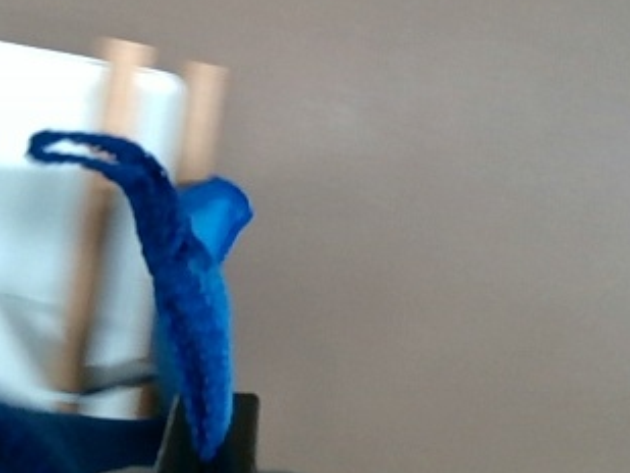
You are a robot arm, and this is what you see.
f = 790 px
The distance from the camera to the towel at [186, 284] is 0.137 metres.
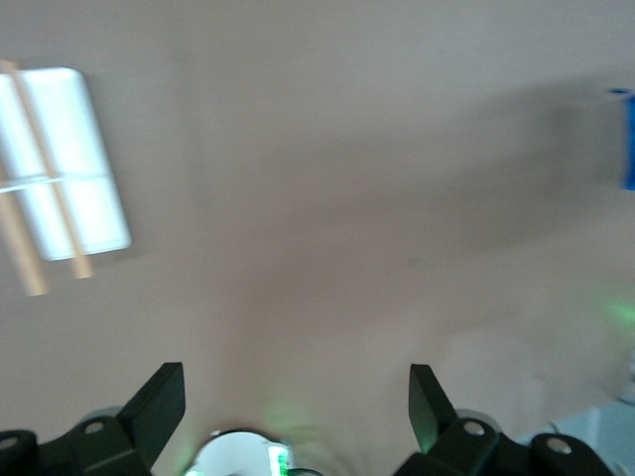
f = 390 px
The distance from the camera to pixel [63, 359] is 0.585 metres.
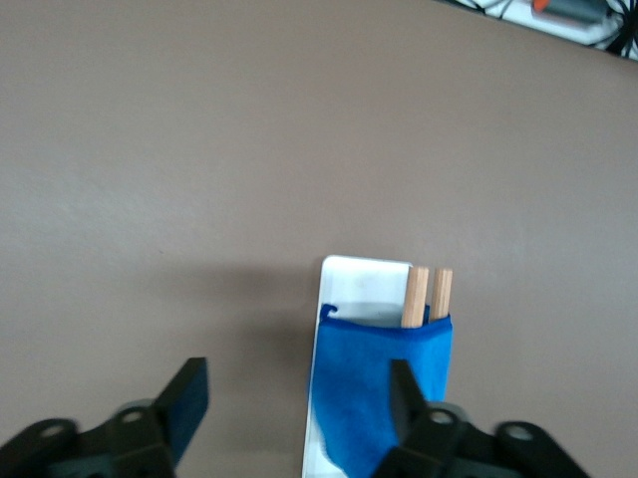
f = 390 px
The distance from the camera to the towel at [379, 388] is 0.302 metres.
